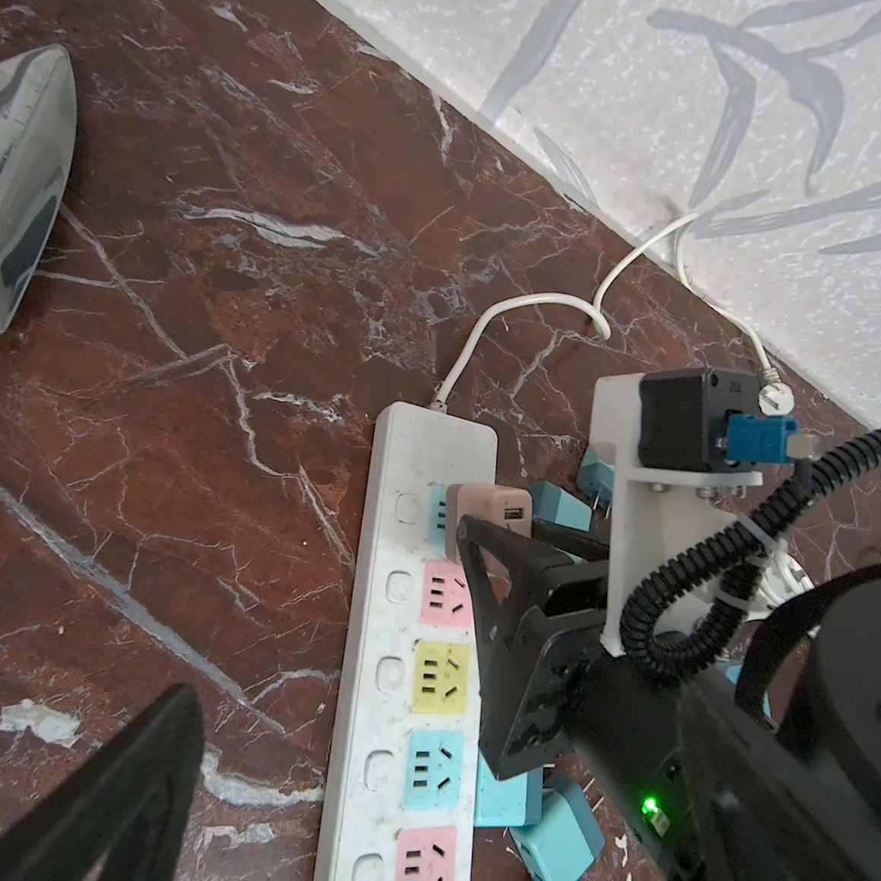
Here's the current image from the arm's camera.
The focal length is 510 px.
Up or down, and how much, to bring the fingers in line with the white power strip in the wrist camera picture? down by 201 millimetres
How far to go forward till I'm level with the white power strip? ~83 millimetres
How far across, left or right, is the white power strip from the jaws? left by 23 millimetres
